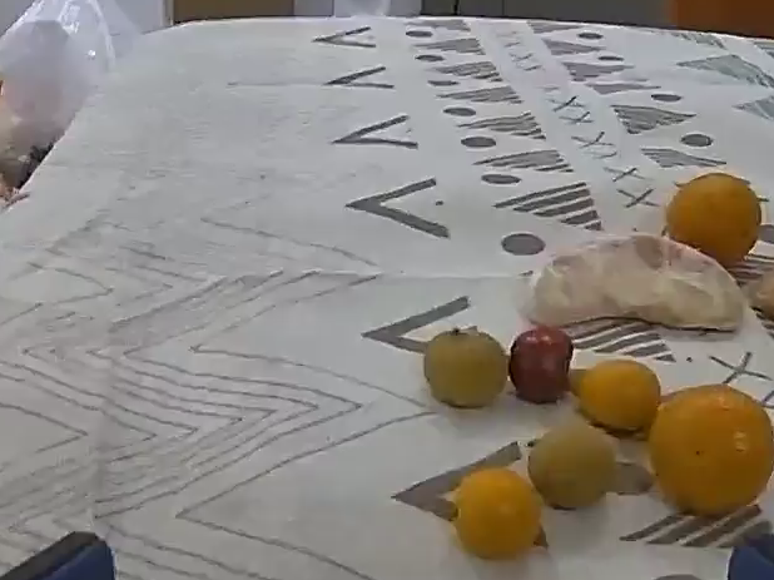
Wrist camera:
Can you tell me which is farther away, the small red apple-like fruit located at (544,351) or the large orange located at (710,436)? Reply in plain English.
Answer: Given the small red apple-like fruit located at (544,351) and the large orange located at (710,436), the farther one from the lens is the small red apple-like fruit.
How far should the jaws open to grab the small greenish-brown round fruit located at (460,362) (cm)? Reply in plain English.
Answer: Edge to edge, the small greenish-brown round fruit located at (460,362) spans 2.8 centimetres.
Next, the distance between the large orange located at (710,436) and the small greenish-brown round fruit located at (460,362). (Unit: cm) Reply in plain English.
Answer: The Euclidean distance from the large orange located at (710,436) to the small greenish-brown round fruit located at (460,362) measures 8.6 centimetres.
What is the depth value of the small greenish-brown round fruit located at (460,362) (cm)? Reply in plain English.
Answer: Looking through the camera, the small greenish-brown round fruit located at (460,362) is about 30.9 centimetres away.
